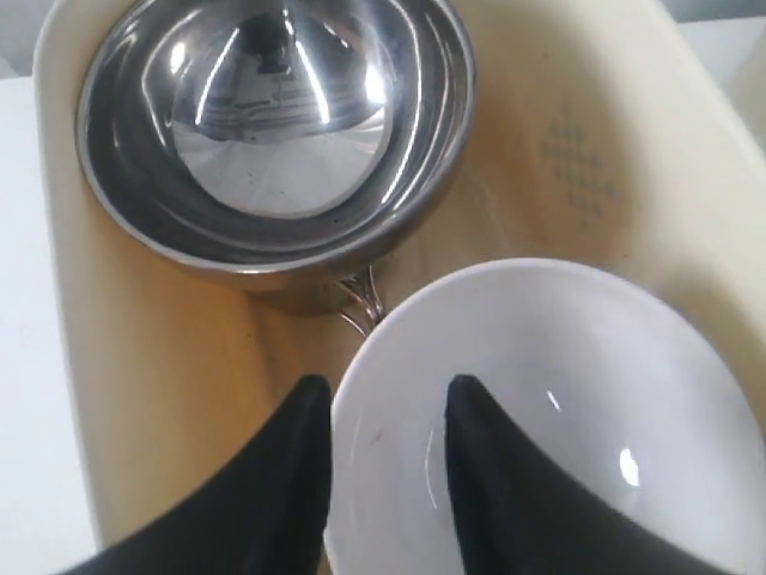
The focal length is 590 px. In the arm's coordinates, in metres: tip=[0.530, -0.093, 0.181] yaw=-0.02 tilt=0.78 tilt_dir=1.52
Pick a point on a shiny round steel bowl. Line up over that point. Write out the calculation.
Shiny round steel bowl: at (269, 140)
Spot straight below the gripper: (382, 445)
Offset right in the picture ≈ -0.039 m
Offset up in the picture ≈ 0.097 m
Picture right, in the arm's axes = (cos(yaw), sin(yaw)) = (cos(-0.02), sin(-0.02)) = (1.000, -0.020)
Picture up, in the arm's axes = (-sin(yaw), cos(yaw)) = (0.020, 1.000)
Move = offset right · picture right + offset up · picture up = -0.039 · (1.000, -0.020) + 0.097 · (0.020, 1.000) = (-0.037, 0.098) m
Goal = tip + move = (0.530, -0.093) + (-0.037, 0.098) = (0.493, 0.005) m
Length of the move = √((-0.037)² + 0.098²) = 0.105 m
Lined up before the move (within 0.02 m)? 0.105 ≥ 0.02, so no
